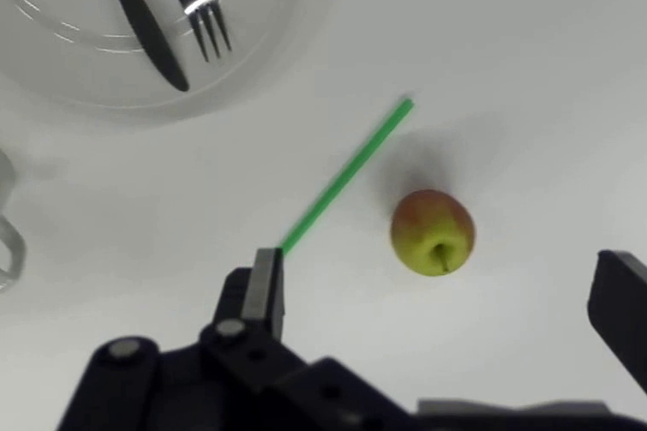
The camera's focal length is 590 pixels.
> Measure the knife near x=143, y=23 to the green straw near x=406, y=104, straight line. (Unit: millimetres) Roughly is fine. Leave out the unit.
201
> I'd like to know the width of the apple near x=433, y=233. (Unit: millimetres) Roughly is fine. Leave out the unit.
65
